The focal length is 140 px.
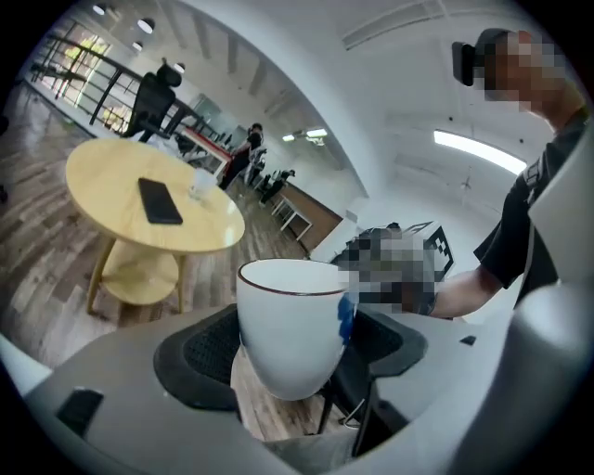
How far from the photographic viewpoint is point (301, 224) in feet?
13.816

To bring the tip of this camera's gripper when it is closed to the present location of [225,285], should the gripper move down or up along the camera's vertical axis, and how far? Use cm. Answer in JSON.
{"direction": "down", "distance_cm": 36.5}

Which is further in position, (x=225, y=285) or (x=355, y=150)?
(x=355, y=150)

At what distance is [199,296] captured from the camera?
0.823 meters

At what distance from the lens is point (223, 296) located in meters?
0.975

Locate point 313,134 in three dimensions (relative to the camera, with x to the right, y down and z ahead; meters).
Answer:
(0.428, -3.132, 3.750)

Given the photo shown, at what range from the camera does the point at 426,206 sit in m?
2.220

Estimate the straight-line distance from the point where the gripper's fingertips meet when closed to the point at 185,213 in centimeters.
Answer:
36.4

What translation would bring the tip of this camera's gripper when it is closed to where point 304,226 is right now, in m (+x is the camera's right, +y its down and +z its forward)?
(0.156, -0.337, 3.989)

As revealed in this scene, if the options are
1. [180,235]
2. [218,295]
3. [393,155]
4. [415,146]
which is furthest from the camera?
[393,155]

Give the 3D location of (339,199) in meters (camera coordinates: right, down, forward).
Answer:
(1.128, -1.035, 3.808)

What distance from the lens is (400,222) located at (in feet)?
8.016

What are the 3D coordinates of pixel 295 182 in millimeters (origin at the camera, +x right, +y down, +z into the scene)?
(-147, -2142, 5311)

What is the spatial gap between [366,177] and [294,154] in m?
3.666

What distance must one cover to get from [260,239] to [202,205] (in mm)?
2070

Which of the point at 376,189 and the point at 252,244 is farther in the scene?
the point at 376,189

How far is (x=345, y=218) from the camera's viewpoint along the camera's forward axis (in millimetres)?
3225

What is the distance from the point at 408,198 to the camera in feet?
8.206

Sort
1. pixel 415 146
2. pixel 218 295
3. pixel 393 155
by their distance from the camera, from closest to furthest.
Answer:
pixel 218 295 → pixel 415 146 → pixel 393 155

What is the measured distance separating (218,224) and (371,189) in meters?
3.313

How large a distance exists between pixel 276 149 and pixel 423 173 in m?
5.224

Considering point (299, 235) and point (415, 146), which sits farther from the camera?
point (299, 235)

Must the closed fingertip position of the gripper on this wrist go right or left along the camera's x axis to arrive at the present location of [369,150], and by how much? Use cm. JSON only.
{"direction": "right", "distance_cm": 138.4}

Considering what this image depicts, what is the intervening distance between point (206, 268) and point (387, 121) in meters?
3.665

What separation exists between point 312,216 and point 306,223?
25.4cm

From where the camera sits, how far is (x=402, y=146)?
2.260 meters

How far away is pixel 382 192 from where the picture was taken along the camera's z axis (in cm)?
292.9
